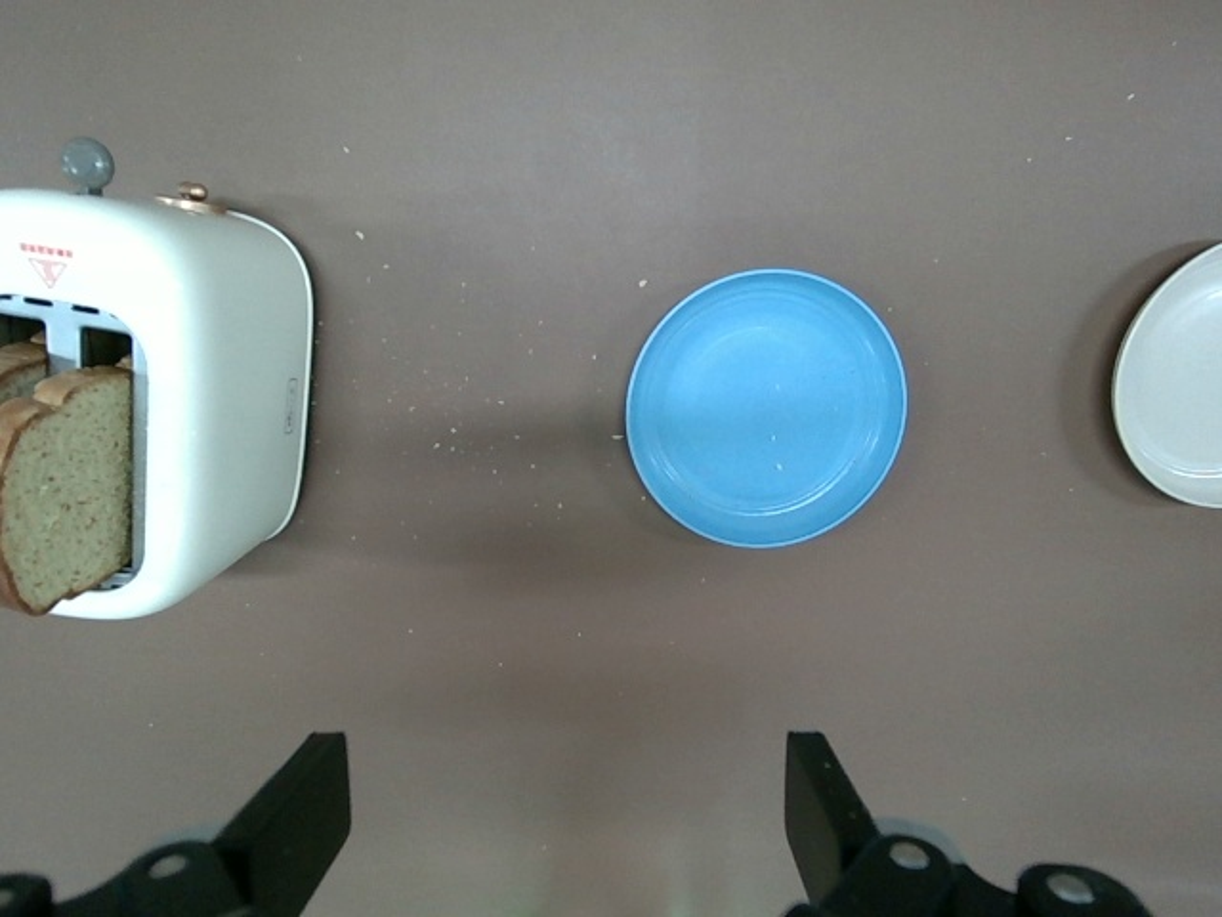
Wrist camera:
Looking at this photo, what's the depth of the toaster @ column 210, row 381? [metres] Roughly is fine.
Approximately 0.38 metres.
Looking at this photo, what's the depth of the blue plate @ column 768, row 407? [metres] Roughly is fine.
Approximately 0.54 metres.
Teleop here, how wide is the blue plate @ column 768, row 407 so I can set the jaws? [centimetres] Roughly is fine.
Approximately 20 centimetres.
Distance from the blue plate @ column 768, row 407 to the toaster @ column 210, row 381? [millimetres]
Approximately 357 millimetres.
